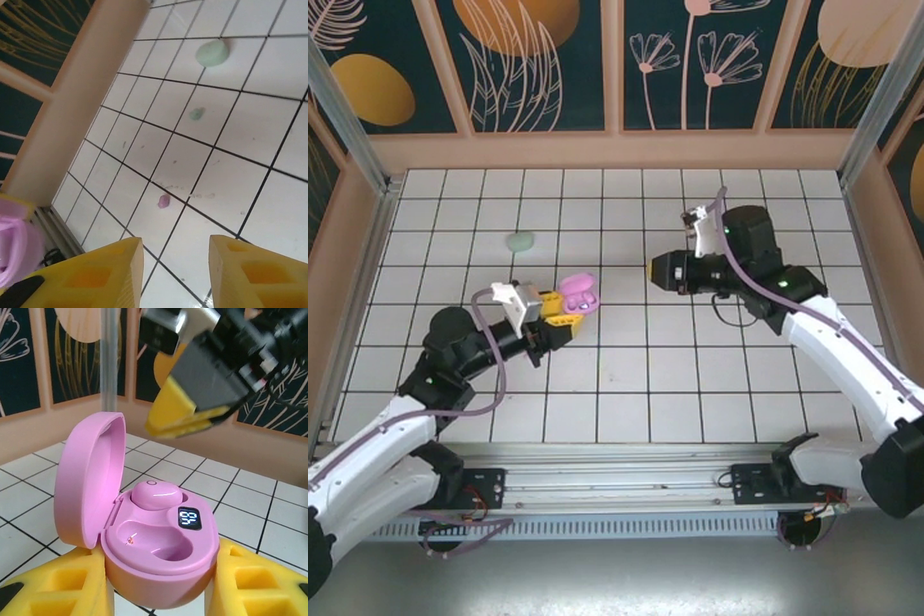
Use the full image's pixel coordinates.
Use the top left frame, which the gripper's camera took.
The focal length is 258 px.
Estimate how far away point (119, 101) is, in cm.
64.2
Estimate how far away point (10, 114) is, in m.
0.635
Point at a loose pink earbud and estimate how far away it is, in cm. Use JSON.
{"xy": [164, 201], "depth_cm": 42.4}
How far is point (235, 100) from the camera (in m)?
0.413
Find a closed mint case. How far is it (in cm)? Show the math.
Pixel: (212, 53)
Opposite edges: (196, 59), (229, 47)
Size in pixels = sqrt((229 - 196)^2 + (59 - 47)^2) = 35 px
True size: about 6.2 cm
Depth = focal length * true size / size in pixels = 258 * 6.2 / 35 = 45.7 cm
